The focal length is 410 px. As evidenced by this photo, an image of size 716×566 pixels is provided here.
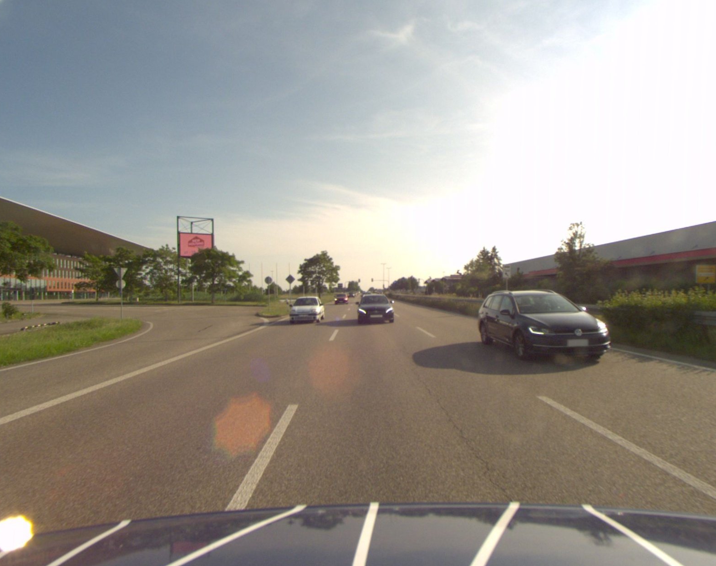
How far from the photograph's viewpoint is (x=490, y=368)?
8597 millimetres

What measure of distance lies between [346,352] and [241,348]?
4.02 meters

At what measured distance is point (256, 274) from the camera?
71550 mm

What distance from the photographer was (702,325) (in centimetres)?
884

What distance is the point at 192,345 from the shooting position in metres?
15.1

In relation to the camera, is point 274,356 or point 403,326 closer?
point 274,356

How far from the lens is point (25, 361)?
38.4ft

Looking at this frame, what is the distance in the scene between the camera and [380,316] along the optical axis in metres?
22.1

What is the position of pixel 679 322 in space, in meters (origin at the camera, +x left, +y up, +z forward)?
(-7.56, -0.92, 9.40)

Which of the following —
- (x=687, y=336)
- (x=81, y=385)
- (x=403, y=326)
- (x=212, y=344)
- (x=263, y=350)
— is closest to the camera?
(x=81, y=385)

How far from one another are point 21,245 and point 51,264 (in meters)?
2.72

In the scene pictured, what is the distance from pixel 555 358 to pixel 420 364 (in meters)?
3.16

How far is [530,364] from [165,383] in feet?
24.9

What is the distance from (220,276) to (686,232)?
63.0 m

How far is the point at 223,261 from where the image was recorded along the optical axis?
217 ft

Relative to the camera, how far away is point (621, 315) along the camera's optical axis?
11.5m

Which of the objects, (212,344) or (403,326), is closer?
(212,344)

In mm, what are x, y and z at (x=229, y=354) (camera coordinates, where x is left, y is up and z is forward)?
(3714, -2095, 12156)

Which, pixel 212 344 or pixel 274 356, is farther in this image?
pixel 212 344

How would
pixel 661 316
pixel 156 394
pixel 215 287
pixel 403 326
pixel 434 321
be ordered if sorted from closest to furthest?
pixel 156 394 < pixel 661 316 < pixel 403 326 < pixel 434 321 < pixel 215 287

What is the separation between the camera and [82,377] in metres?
9.47

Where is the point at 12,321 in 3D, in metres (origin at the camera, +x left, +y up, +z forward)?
(24.58, -2.77, 30.55)

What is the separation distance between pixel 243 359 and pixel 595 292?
5074cm
